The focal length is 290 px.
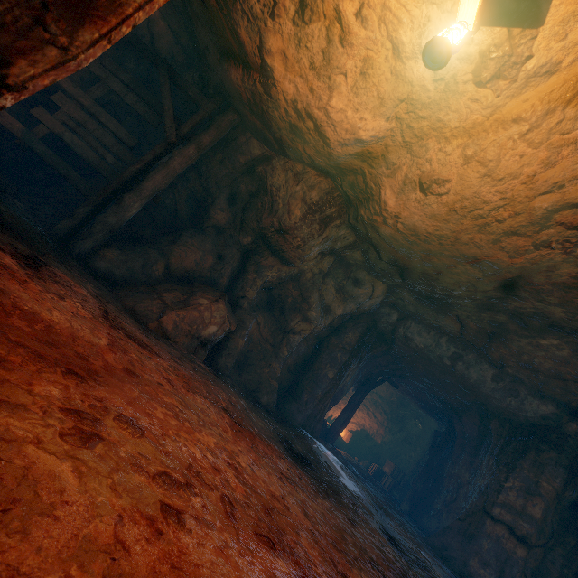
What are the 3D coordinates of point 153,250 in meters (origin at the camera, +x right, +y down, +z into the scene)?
(-2.99, -0.85, 6.39)

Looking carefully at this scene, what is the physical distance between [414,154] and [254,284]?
4.78m

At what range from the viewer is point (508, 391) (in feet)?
28.0

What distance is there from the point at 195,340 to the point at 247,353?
2.65 metres

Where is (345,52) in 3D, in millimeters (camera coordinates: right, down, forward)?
(797, -3333, 4078)

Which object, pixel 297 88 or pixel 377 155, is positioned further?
pixel 377 155

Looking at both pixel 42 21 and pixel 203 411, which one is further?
pixel 203 411

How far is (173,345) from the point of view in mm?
5047

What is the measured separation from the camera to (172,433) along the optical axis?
2008 millimetres

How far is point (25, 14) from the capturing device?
62 centimetres

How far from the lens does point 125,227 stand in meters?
6.71

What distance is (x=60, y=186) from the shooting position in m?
6.86

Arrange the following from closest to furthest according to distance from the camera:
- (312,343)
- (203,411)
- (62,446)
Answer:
(62,446) → (203,411) → (312,343)

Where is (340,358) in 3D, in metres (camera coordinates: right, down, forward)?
(1.82, 2.45, 10.13)

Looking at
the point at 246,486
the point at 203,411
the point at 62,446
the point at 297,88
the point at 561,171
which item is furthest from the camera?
the point at 297,88

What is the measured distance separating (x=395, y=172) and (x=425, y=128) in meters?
0.84

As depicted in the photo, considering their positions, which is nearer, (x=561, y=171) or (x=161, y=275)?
(x=561, y=171)

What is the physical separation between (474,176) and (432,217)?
2.92 feet

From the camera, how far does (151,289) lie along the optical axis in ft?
18.6

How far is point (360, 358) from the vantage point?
436 inches

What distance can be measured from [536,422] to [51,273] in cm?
1165

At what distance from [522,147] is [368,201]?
2694 mm

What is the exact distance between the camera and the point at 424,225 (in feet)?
17.1
